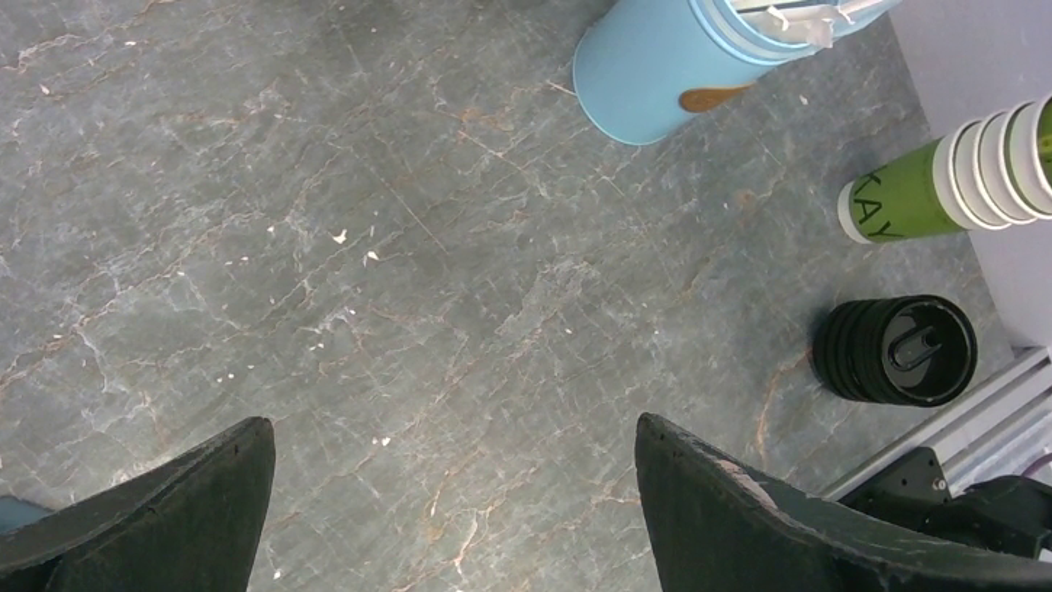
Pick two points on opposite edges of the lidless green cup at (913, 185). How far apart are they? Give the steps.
Physical size ≈ 10.2 cm
Endpoints: (840, 197), (956, 179)
Size in the image = √((956 − 840)² + (197 − 179)²) = 117 px
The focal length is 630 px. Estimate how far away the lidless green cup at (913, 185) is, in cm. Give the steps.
Distance = focal length × physical size / size in the image = 630 × 10.2 / 117 = 54.9 cm
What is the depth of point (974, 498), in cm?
45.6
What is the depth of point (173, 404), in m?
0.394
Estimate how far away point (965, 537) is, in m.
0.444
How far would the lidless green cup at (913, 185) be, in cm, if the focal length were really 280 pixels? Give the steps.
Distance = focal length × physical size / size in the image = 280 × 10.2 / 117 = 24.4 cm
